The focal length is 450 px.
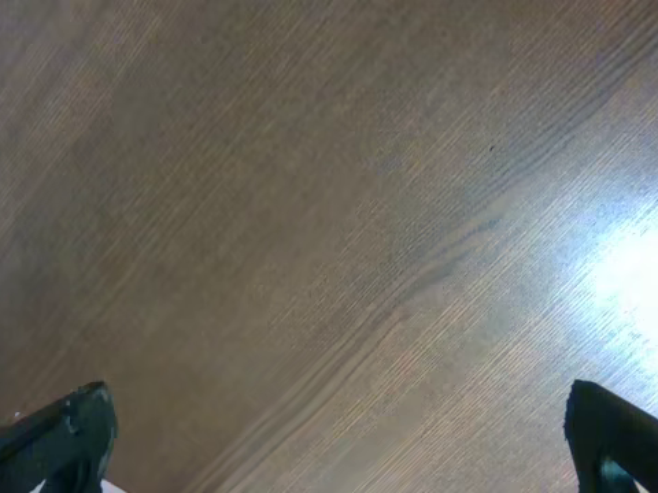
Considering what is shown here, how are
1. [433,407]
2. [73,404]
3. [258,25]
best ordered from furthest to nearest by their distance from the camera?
1. [433,407]
2. [258,25]
3. [73,404]

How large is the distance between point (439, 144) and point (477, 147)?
1.07 inches

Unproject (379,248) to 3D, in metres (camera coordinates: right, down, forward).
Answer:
(0.037, 0.001, 0.328)

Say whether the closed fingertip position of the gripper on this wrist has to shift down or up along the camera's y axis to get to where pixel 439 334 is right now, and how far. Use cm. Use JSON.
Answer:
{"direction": "down", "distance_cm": 3.1}

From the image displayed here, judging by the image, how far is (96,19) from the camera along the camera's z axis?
32.2 cm

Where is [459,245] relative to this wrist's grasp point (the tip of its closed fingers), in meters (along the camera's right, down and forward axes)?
(0.096, -0.035, 0.229)

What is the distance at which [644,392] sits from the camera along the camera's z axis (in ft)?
1.08

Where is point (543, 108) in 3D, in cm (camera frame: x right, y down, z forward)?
(15.1, -9.7, 31.1)

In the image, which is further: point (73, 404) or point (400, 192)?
point (400, 192)

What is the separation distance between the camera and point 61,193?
0.34 m

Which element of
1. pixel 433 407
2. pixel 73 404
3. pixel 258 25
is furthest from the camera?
pixel 433 407

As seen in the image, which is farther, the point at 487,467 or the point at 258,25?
the point at 487,467

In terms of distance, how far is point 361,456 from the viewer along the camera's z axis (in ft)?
1.13

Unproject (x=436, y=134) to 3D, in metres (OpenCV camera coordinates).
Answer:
(0.077, -0.080, 0.317)

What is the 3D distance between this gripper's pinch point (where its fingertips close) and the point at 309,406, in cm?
26.4

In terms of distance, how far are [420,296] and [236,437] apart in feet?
0.59

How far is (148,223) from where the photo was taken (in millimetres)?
335

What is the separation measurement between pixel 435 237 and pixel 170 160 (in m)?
0.20

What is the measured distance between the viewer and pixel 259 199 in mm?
329

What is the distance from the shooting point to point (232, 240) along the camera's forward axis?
0.33 meters

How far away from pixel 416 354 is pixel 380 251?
3.24 inches

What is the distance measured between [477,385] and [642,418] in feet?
0.91

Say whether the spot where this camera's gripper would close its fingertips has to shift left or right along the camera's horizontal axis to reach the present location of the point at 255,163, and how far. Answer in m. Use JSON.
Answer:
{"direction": "left", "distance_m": 0.053}

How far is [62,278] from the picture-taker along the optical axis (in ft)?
1.12

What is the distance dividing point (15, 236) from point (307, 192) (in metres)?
0.23

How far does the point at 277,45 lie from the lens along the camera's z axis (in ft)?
1.04

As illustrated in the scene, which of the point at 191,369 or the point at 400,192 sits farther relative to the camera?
the point at 191,369
